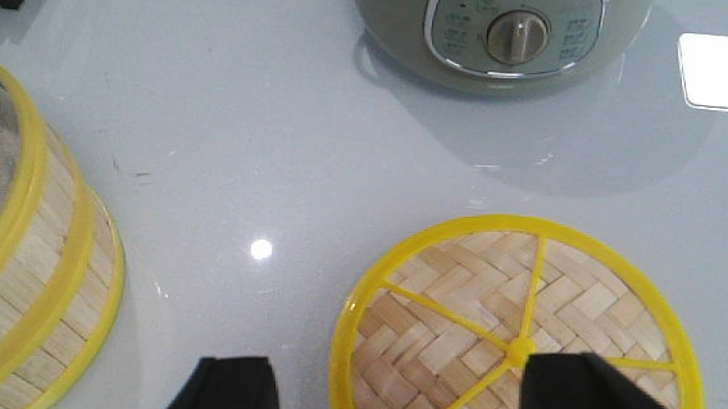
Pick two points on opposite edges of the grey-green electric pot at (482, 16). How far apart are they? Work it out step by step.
Actual size ≈ 21.1 cm
Edges: (363, 16), (646, 16)
Apparent size = 646 - 363 = 283 px
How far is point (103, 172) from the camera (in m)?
0.478
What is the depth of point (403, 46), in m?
0.484
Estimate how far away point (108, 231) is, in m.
0.419
